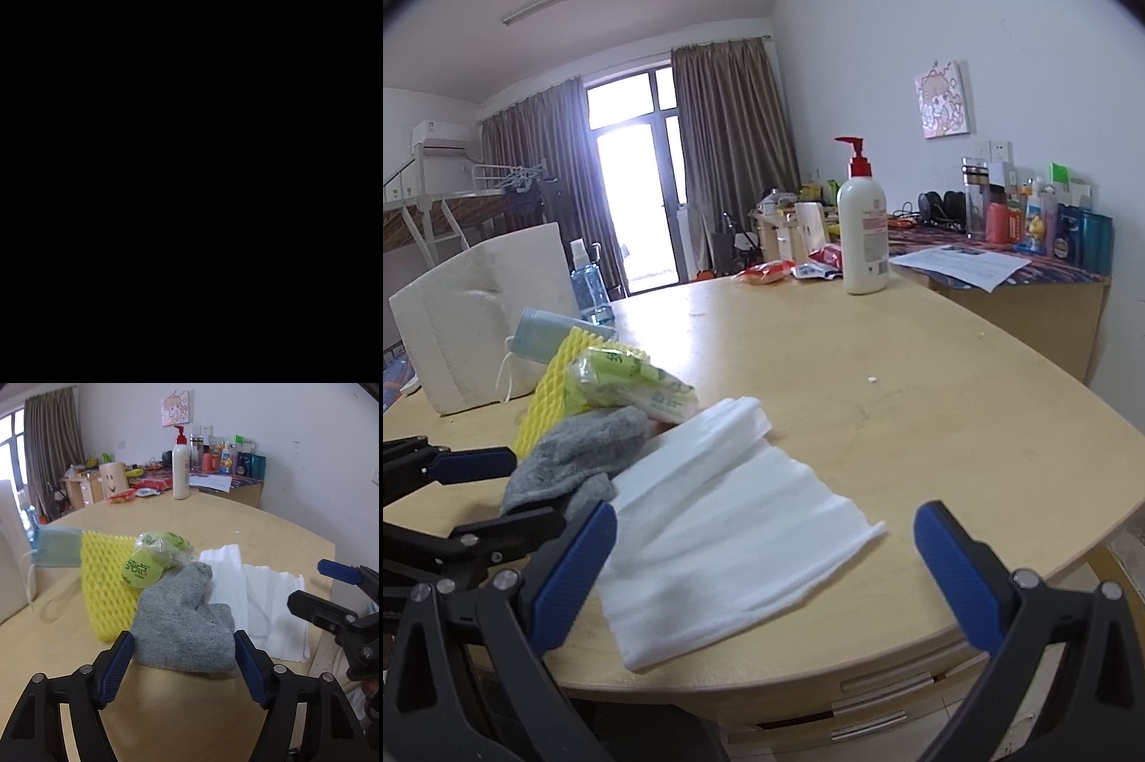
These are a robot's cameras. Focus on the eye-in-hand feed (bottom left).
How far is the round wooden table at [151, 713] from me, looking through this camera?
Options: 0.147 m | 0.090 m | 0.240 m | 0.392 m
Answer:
0.090 m
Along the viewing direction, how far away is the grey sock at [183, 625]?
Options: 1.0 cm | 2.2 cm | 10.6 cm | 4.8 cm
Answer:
10.6 cm
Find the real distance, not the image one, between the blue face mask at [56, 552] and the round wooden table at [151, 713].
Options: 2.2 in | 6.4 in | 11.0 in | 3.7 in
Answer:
6.4 in
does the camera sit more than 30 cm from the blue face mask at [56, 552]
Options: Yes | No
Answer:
No
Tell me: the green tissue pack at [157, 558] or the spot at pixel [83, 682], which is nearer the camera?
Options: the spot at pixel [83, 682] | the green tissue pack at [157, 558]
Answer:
the spot at pixel [83, 682]
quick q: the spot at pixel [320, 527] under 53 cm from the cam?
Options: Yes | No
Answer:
No
